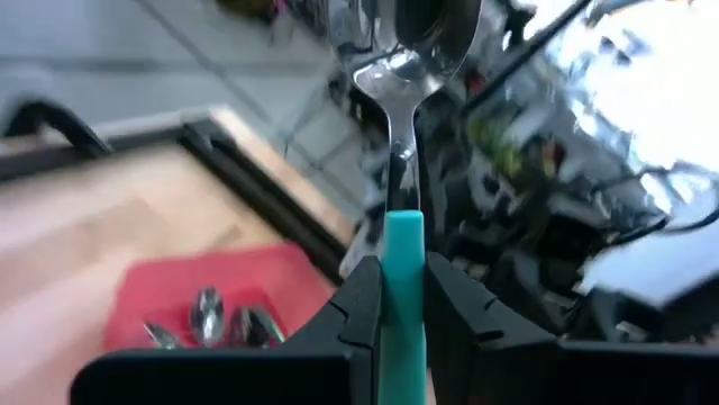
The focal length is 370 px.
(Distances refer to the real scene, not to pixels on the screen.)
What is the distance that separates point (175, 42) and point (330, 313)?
2.954 metres

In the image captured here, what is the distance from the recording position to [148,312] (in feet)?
0.901

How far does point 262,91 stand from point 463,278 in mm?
3019

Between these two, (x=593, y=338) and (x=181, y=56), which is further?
(x=181, y=56)

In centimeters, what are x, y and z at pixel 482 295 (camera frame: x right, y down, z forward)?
(2.6, 1.9, 7.7)

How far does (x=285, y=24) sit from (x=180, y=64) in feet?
7.398

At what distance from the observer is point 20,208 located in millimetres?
297

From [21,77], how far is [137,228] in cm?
161.2

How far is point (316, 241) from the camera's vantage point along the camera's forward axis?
1.719 ft

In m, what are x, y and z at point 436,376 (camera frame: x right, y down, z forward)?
(0.016, 0.036, 0.077)

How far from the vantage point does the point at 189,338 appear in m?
0.296

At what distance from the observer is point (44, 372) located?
23.6cm

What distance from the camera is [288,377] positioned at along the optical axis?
0.118ft

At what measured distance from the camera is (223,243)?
1.389 ft

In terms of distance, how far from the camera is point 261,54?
3407 mm

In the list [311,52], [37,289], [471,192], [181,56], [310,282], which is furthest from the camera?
[311,52]

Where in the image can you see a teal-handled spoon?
(401, 169)

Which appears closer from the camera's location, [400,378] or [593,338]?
[400,378]
